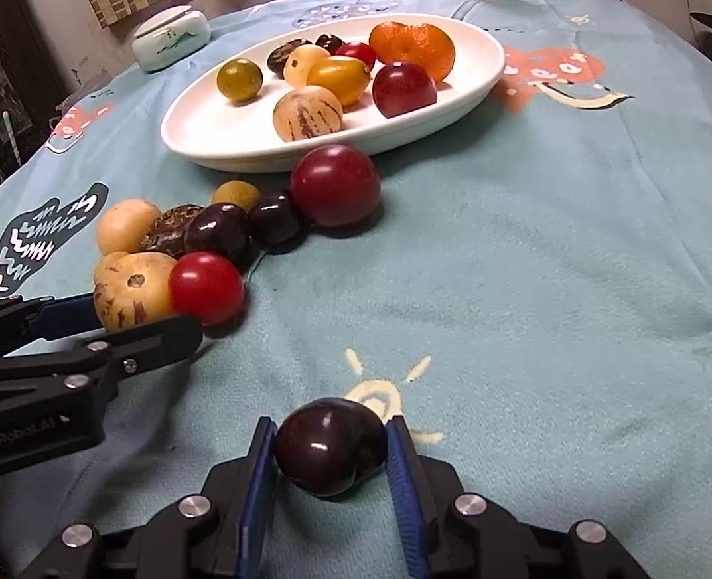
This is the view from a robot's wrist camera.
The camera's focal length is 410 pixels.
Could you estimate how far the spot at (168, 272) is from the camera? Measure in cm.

16

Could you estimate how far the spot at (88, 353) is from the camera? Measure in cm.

10

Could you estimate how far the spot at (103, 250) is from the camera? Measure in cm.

20

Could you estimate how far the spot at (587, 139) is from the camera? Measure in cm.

20

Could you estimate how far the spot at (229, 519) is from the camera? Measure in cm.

7

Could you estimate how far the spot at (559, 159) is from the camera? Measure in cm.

20

